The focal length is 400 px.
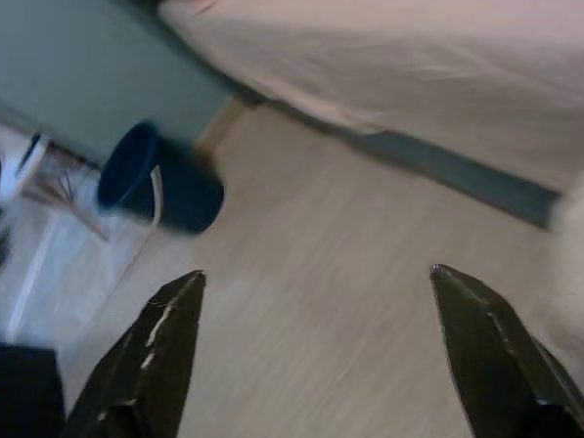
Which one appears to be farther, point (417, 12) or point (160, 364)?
point (417, 12)

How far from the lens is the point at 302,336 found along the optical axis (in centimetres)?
84.6

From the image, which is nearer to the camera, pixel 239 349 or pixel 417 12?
pixel 417 12

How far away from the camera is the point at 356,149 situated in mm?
1014

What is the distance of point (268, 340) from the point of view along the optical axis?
0.876 metres

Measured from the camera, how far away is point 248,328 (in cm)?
91.6

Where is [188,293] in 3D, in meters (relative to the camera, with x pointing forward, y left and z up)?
(0.097, 0.025, -0.018)

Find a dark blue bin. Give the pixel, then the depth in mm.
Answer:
[157, 178], 952 mm

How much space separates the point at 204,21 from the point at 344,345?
31.34 inches

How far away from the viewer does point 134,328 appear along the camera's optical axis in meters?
0.079

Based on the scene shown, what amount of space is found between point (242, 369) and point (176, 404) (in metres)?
0.851

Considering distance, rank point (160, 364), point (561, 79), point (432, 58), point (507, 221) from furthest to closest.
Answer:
point (507, 221) → point (432, 58) → point (561, 79) → point (160, 364)

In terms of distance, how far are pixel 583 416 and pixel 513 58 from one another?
1.355 feet

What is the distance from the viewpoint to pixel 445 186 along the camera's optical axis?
843 millimetres

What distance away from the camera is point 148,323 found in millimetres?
81

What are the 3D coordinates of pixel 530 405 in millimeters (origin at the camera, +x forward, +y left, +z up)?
(67, -40, -32)

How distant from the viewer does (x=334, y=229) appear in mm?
918

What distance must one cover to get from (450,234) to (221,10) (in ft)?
2.255
